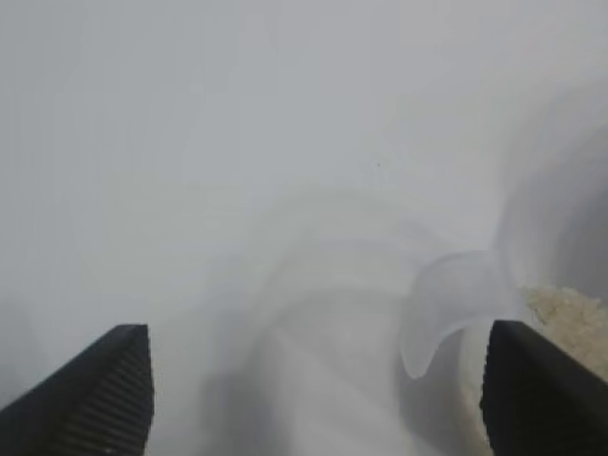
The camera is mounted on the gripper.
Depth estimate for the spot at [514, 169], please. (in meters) 0.278
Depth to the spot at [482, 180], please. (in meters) 0.272
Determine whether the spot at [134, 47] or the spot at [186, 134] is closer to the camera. spot at [186, 134]
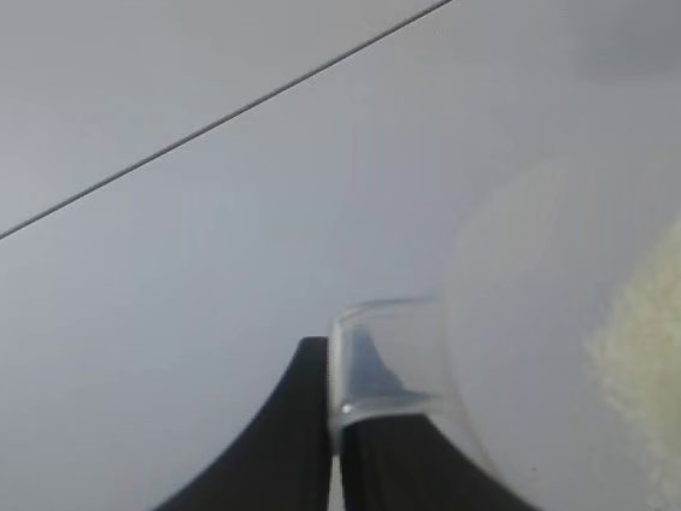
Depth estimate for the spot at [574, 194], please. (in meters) 0.328
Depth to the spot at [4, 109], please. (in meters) 0.360
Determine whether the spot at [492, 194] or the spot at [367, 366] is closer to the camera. spot at [367, 366]
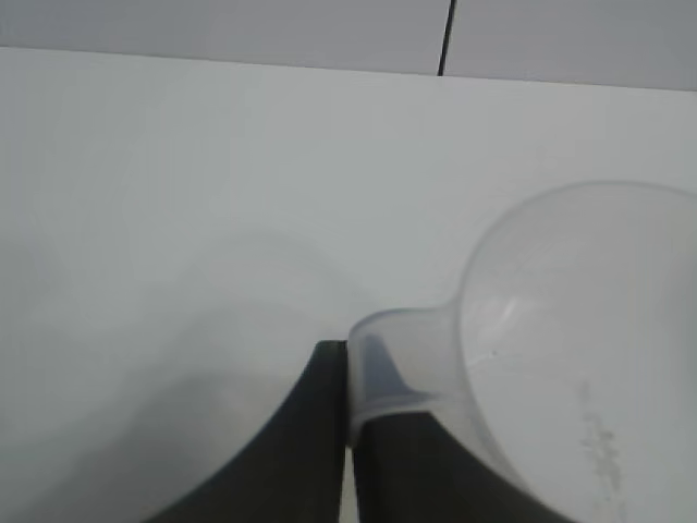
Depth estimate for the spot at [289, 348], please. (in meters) 0.223
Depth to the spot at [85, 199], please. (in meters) 0.287
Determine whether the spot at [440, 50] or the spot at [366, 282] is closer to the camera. spot at [366, 282]
